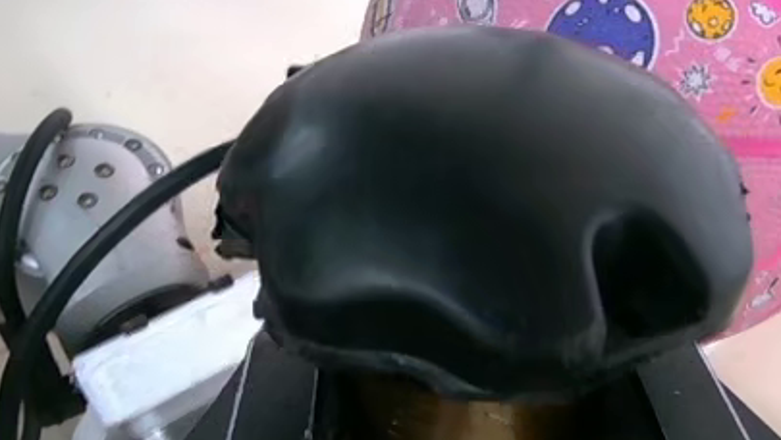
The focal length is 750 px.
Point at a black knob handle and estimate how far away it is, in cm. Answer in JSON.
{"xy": [483, 193], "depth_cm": 5.7}
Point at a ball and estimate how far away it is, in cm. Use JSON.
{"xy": [724, 22], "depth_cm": 18.0}
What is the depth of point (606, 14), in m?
0.183
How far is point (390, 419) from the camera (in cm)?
7.0
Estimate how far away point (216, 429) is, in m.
0.068
